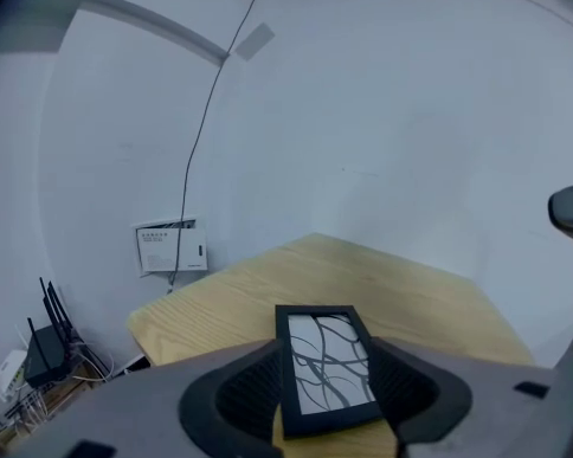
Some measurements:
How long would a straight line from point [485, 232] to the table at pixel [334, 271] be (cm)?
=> Straight line: 53.0 cm.
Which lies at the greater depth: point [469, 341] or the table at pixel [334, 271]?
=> Looks like the table at pixel [334, 271].
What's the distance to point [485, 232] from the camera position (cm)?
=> Point [485, 232] sits about 35.3 cm away.
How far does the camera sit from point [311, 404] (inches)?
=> That's 4.3 in.
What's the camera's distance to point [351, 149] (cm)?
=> Approximately 55.7 cm.
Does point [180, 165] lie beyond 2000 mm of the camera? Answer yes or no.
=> no
